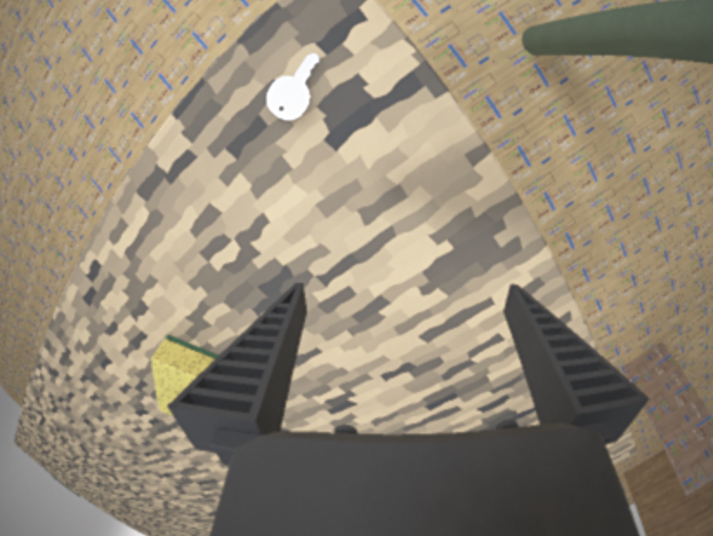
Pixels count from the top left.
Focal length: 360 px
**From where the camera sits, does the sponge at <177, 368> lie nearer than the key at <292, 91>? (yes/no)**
no

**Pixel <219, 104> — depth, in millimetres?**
205 millimetres

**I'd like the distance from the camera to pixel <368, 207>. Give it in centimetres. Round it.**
23 centimetres

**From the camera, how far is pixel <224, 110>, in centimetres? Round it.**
21 centimetres

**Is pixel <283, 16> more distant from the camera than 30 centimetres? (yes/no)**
no

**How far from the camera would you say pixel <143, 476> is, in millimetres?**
569 millimetres

